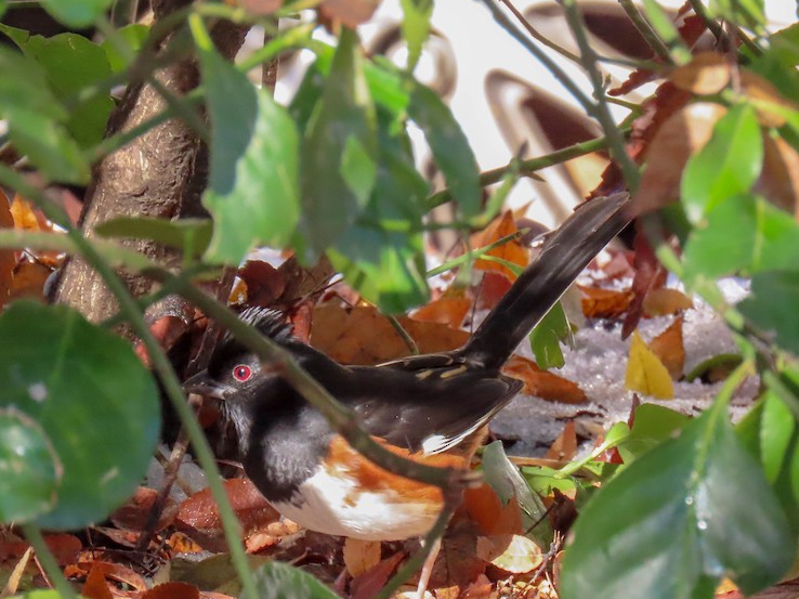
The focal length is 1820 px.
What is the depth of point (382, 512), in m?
0.756
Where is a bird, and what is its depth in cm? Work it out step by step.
Location: (388, 402)
Opposite edges: (251, 480), (630, 219)
Size in pixels = sqrt((630 - 251)**2 + (480 - 219)**2) = 460 px
True size ~ 20.2 cm
Distance from the camera = focal length * true size / size in pixels = 1820 * 20.2 / 460 = 79.9 cm
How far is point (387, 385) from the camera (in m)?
0.803
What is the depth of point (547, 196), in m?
1.111
